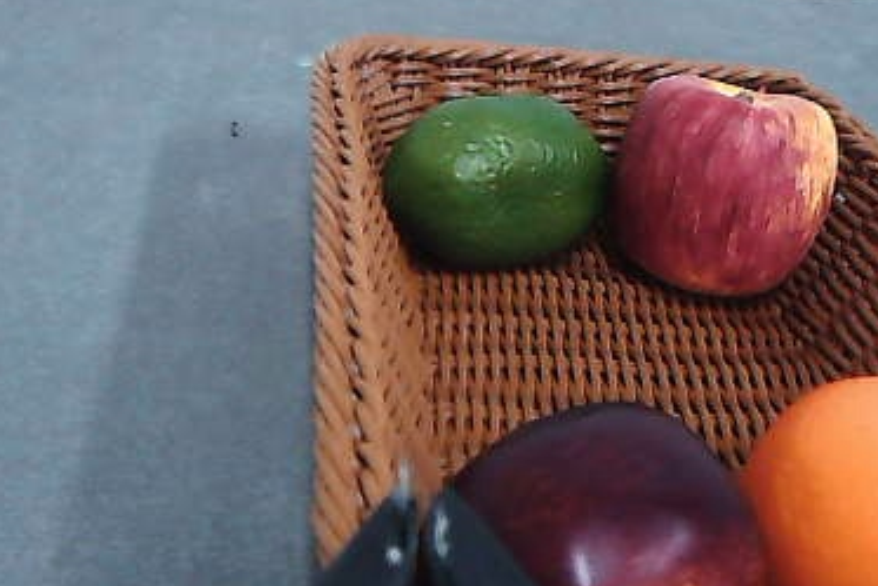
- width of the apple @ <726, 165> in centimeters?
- 7 centimetres.
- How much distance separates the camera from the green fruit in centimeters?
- 34 centimetres.
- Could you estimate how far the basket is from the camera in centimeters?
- 33 centimetres.
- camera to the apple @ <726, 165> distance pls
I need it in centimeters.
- 33 centimetres.
